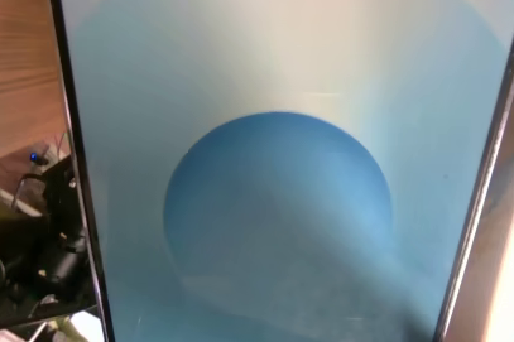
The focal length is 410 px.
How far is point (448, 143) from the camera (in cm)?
6.8
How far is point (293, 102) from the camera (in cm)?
6.5
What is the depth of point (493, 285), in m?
2.218
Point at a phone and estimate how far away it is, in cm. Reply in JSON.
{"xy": [287, 115], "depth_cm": 6.6}
